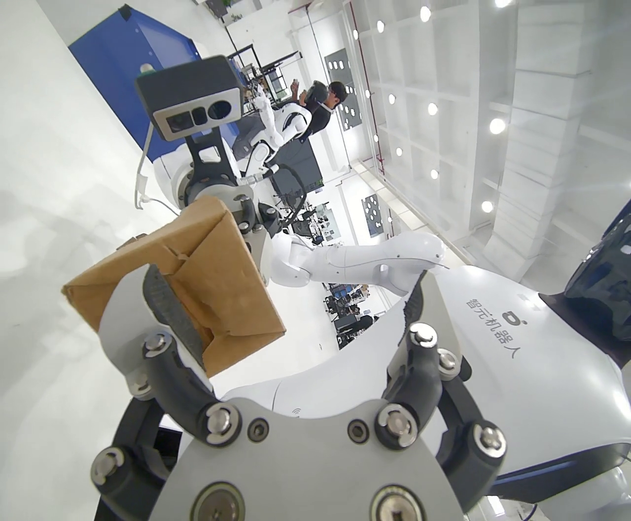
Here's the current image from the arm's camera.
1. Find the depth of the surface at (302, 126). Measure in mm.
2111 mm
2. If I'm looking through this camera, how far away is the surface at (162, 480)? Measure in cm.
6.0 cm
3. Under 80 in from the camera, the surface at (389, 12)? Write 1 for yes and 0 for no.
0
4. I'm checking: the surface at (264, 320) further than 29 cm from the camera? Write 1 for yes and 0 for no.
0
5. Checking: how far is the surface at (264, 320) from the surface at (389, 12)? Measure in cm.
685.9 cm
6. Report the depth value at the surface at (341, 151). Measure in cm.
665.9 cm
